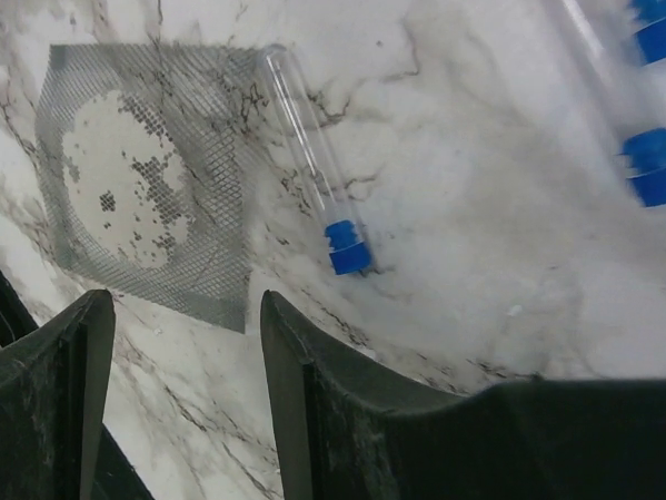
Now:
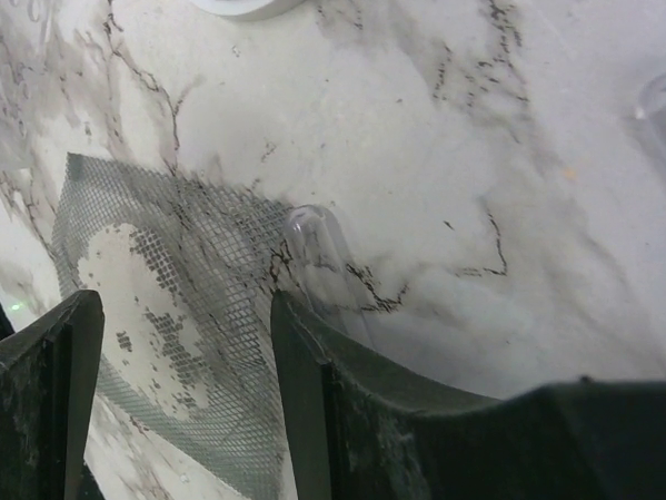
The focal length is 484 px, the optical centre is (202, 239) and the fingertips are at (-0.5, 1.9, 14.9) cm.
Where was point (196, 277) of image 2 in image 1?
[175, 133]
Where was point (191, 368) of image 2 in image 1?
[173, 204]
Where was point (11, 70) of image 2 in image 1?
out of view
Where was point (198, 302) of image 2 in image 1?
[180, 149]
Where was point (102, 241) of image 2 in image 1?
[89, 110]
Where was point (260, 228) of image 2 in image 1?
[233, 78]
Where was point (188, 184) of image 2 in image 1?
[170, 51]
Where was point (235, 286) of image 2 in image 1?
[209, 134]
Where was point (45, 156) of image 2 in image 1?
[24, 53]
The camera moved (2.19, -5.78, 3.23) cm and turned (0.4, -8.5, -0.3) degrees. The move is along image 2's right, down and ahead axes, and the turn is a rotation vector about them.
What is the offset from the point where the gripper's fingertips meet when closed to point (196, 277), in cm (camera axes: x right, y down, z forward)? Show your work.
Same point in image 1: (175, 133)
Lens distortion: small
Without the rotation = (175, 133) rotated by (-0.4, 8.5, 0.3) degrees = (247, 136)
Parallax in y = 136 - 277 = -141 px
Pixels from centre = 136 - 239 = -103 px
Depth = (focal length * move down - pixels from centre * move ahead) / parallax = (484 * (-5.78) - (-103) * 3.23) / (-141) = (-2797.52 - (-332.69)) / (-141) = -2464.83 / (-141) = 17.5 cm
Right of the camera = (x - centre x) * depth / focal length = (196 - 202) * 17.5 / 484 = -0.2 cm
Down from the camera = (y - centre y) * depth / focal length = (277 - 239) * 17.5 / 484 = 1.4 cm
Offset = (right, down, depth) - fingertips = (-0.2, 1.4, 17.5) - (-0.5, 1.9, 14.9) = (0.3, -0.5, 2.6) cm
If I closed now, would that point be between the fingertips? no
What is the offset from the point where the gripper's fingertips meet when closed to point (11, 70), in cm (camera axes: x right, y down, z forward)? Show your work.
Same point in image 1: out of view, so can't triangulate
Depth by eye ~ 24.2 cm
Right of the camera = (x - centre x) * depth / focal length = (11 - 202) * 24.2 / 484 = -9.5 cm
Down from the camera = (y - centre y) * depth / focal length = (70 - 239) * 24.2 / 484 = -8.4 cm
Offset = (right, down, depth) - fingertips = (-9.5, -8.4, 24.2) - (-0.5, 1.9, 14.9) = (-9.0, -10.3, 9.3) cm
If I closed now, would that point be between the fingertips? no
